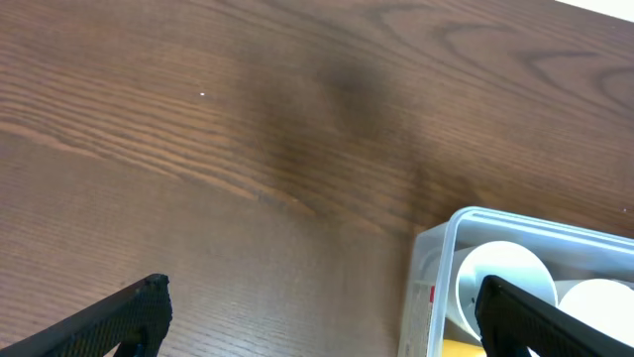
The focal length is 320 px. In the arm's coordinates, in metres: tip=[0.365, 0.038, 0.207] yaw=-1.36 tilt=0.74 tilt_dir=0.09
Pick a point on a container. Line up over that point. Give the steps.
Container: pixel (581, 253)
Spot straight below the gripper: (292, 277)
Offset right in the image ≈ 0.221 m
Offset up in the image ≈ 0.020 m
Image right, in the arm's axes = (cos(yaw), sin(yaw)) = (cos(-1.36), sin(-1.36)) = (0.209, -0.978)
Image up, in the arm's axes = (-sin(yaw), cos(yaw)) = (0.978, 0.209)
Move = offset right × image right + offset up × image up = 0.221 × (0.209, -0.978) + 0.020 × (0.978, 0.209) = (0.066, -0.212) m
New position = tip + move = (0.365, 0.038) + (0.066, -0.212) = (0.431, -0.174) m
Distance to move = √(0.066² + (-0.212)²) = 0.222 m
Lined up before moving (within 0.02 m)? 0.222 ≥ 0.02, so no
